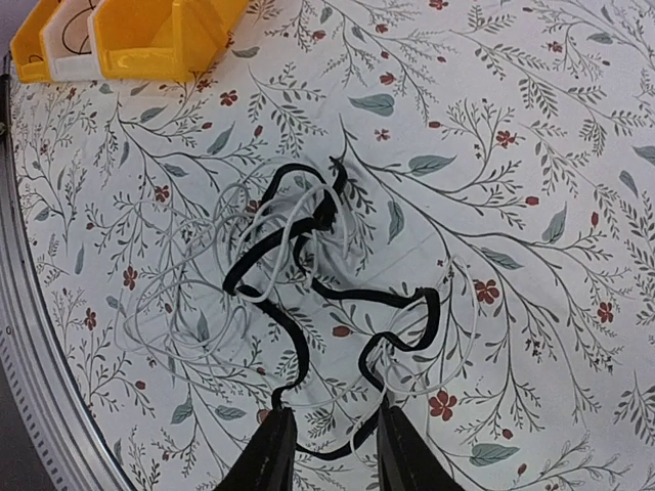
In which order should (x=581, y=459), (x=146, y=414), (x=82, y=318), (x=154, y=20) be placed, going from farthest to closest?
(x=154, y=20) > (x=82, y=318) > (x=146, y=414) > (x=581, y=459)

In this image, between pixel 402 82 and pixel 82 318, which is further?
pixel 82 318

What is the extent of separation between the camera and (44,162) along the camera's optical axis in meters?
0.313

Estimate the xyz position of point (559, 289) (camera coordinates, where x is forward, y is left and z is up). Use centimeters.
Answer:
(18.9, -14.8, -3.0)

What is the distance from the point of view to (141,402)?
0.758ft

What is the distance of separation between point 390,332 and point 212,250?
136 mm

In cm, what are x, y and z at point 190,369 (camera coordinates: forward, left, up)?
(22.8, 10.0, -9.2)

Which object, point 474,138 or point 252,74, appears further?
point 252,74

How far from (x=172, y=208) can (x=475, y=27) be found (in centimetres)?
28.9

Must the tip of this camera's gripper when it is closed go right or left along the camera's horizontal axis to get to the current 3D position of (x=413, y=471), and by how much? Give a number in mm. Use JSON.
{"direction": "right", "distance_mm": 16}

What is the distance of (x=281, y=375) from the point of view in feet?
0.705

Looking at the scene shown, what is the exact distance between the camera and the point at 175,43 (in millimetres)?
224

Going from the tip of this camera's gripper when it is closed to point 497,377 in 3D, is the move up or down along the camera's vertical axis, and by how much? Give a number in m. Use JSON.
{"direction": "down", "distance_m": 0.031}

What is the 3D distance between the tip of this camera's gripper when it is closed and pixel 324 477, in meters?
0.145

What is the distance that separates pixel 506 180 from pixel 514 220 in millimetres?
28

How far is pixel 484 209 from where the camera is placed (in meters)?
0.209

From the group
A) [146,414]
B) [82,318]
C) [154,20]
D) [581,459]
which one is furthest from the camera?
[154,20]

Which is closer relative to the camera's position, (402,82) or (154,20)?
(402,82)

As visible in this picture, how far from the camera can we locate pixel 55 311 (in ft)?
0.876

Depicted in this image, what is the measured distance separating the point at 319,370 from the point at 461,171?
0.158 m

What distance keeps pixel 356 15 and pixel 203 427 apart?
353 millimetres

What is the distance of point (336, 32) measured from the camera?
0.258m

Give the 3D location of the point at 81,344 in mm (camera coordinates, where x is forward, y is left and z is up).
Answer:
(253, 225, -92)

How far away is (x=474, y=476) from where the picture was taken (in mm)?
177

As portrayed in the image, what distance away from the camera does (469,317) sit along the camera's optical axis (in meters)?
0.199

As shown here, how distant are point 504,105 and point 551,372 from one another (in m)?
0.187

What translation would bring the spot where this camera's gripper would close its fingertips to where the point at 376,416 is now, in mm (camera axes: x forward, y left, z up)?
(101, -27, -54)
